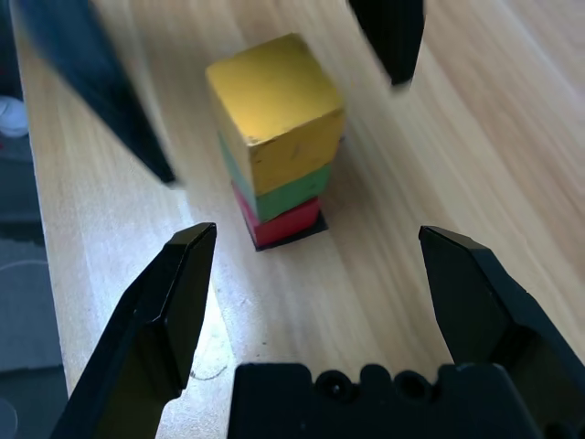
Could you tell me how far apart the yellow block seen at (273, 109) and the red block seen at (282, 223) really are?
A: 0.083 metres
B: 0.020 metres
C: 0.169 metres
D: 0.041 metres
Answer: A
Tell me the distance from the viewpoint to the yellow block seen at (273, 109).
A: 0.133 metres
B: 0.192 metres
Answer: A
Range to the red block seen at (282, 223)?
A: 0.891 metres
B: 0.427 metres
C: 0.204 metres
Answer: C
